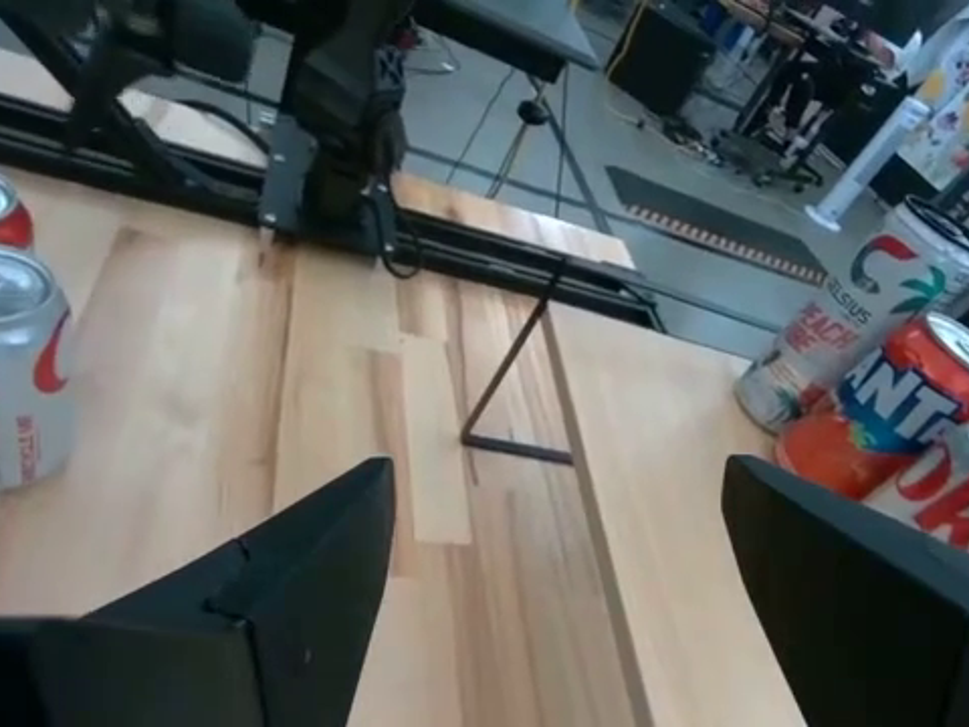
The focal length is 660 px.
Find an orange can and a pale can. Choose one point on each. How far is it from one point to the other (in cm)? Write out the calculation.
Orange can: pixel (935, 382), depth ≈ 31.8 cm
Pale can: pixel (921, 259), depth ≈ 34.6 cm
Gap across the image ≈ 6.6 cm
Depth gap = 34.6 − 31.8 = 2.8 cm
Straight-line distance = √(gap across the image² + depth gap²) = √(6.6² + 2.8²) = 7.2 cm
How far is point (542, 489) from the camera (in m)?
0.514
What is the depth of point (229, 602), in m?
0.060
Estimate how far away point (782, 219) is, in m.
4.006
